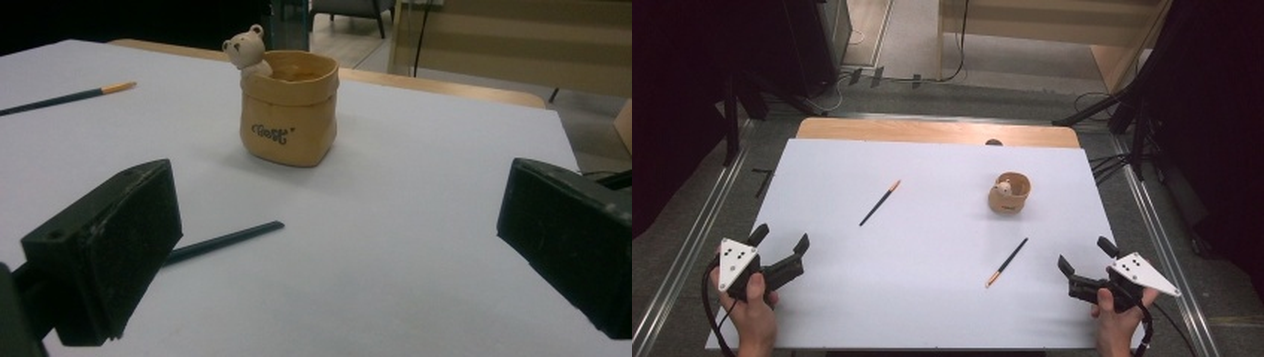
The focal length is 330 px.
(1) In terms of depth, which comes first from the camera: the tan bag-shaped cup at <289, 109> or the point at <298, 284>?
Solution: The point at <298, 284>
(2) Which sits closer to the camera, the point at <559, 305> or the point at <394, 63>, in this frame?
Solution: The point at <559, 305>
(3) In this picture, how far from the camera is the point at <543, 198>, in centimetres? Round it.
Solution: About 8 centimeters
